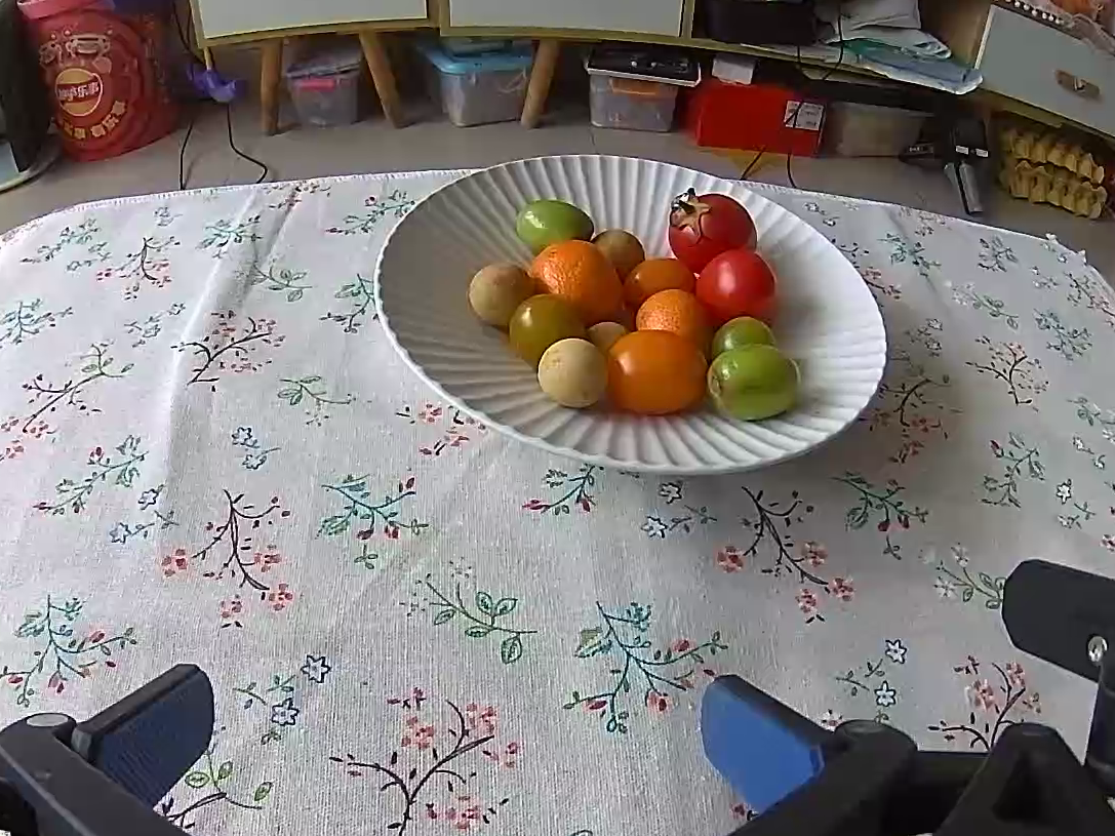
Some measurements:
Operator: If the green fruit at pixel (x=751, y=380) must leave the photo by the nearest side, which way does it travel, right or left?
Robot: right
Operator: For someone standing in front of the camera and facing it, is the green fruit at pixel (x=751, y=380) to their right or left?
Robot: left
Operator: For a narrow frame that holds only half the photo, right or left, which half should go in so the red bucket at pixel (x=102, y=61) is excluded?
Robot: right
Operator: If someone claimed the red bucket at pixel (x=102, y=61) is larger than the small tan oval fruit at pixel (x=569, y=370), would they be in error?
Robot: no
